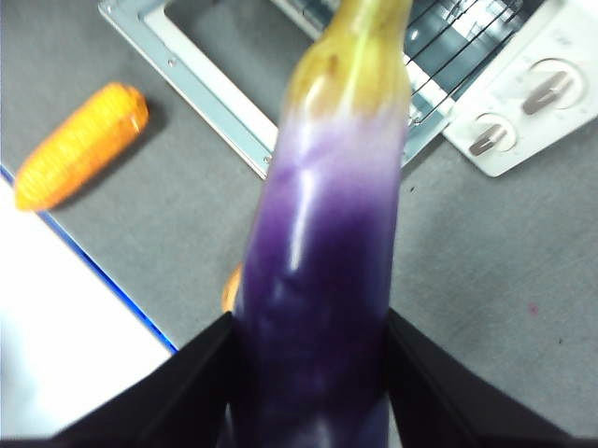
Tell me the distance from the camera to the spot at pixel <151, 166>. A rough figure will do. 390mm
what depth is the spot at pixel <155, 170> at
A rough figure will do. 390mm
Seen from the camera, which is farther off, the spot at pixel <306, 245> or the spot at pixel <187, 325>? the spot at pixel <187, 325>
What is the Euclidean distance between the spot at pixel <190, 36> and the spot at pixel <393, 236>? A rough figure will do. 394mm
Which is closest to the camera between the spot at pixel <190, 36> and the spot at pixel <393, 236>? the spot at pixel <393, 236>
